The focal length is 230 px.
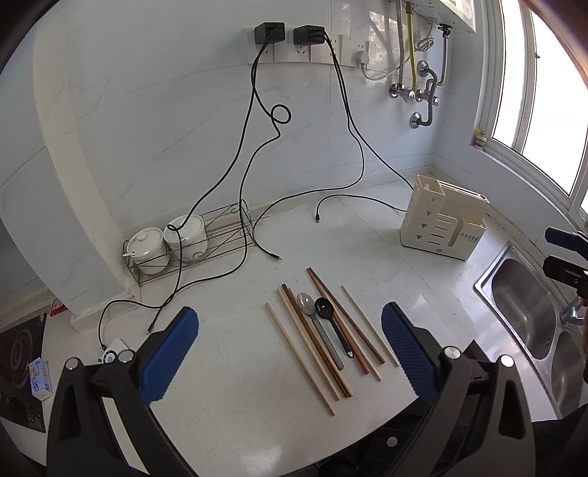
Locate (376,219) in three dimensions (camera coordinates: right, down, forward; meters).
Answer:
(0.244, -0.076, 0.605)

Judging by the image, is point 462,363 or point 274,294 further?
point 274,294

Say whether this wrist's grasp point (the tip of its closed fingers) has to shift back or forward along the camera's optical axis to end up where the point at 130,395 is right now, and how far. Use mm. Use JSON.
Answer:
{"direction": "back", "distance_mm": 86}

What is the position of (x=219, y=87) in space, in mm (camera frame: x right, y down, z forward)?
(-144, -323, 359)

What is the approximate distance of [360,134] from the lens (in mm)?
589

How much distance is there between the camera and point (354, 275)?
0.469 m

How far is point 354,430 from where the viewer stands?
0.814 ft

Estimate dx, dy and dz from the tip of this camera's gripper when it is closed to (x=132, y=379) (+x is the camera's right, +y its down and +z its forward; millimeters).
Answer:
(-54, 11, -78)

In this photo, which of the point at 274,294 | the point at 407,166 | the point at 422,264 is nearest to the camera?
the point at 274,294

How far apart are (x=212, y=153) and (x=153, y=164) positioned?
13.8cm

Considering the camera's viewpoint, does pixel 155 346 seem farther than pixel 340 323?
No

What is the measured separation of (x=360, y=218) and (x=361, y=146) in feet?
0.754

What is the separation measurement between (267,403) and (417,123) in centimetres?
89.7

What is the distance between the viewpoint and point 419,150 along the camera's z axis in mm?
744

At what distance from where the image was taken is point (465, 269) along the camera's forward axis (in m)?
0.458

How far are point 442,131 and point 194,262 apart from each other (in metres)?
1.045

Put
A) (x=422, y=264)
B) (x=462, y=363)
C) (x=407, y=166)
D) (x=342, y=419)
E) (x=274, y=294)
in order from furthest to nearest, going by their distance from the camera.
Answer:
(x=407, y=166) > (x=422, y=264) > (x=274, y=294) > (x=342, y=419) > (x=462, y=363)

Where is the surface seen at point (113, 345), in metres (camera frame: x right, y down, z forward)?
(-0.362, 0.202, 0.320)

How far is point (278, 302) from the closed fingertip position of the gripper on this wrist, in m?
0.308

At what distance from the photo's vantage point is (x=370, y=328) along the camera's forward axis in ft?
1.238

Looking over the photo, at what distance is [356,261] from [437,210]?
8.83 inches

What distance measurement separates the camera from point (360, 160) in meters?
0.658

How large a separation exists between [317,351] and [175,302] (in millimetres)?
304

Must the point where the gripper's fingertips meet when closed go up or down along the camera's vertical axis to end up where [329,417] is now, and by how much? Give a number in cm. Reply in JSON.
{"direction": "down", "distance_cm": 22.7}

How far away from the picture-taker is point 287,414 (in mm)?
275

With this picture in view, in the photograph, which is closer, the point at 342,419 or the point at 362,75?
the point at 342,419

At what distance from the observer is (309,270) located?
0.480 metres
